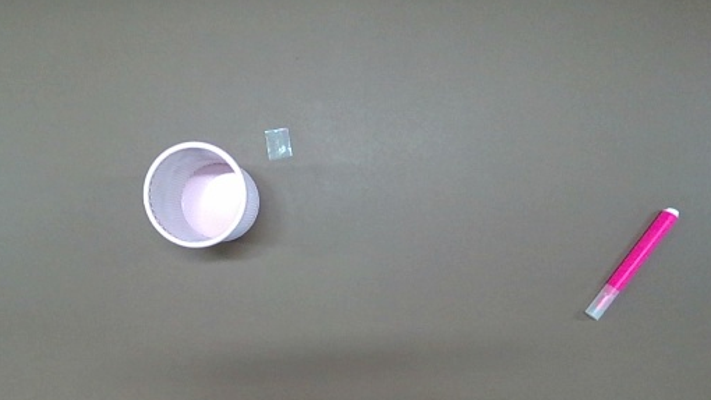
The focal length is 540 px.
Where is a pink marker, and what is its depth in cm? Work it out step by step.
Location: (665, 219)
Edge pixels: (591, 315), (674, 209)
Span in pixels = √((674 - 591)² + (315 - 209)²) = 135 px
Physical span ≈ 13.1 cm
Depth = focal length × physical span / span in pixels = 540 × 13.1 / 135 = 52.4 cm
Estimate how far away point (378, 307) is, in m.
0.561
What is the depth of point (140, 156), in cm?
55.8
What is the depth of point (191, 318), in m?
0.571
